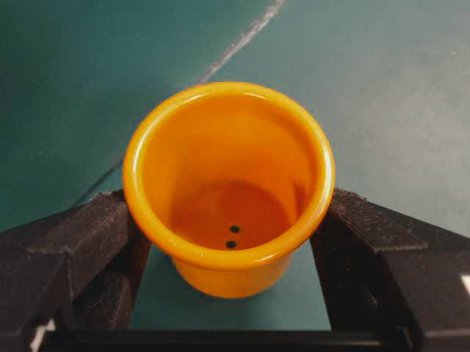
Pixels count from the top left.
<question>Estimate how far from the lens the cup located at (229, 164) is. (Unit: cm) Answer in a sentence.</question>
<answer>The cup located at (229, 164) has a depth from the camera of 15.7 centimetres.</answer>
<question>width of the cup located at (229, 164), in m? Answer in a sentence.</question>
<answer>From the image, the width of the cup located at (229, 164) is estimated at 0.054 metres.</answer>
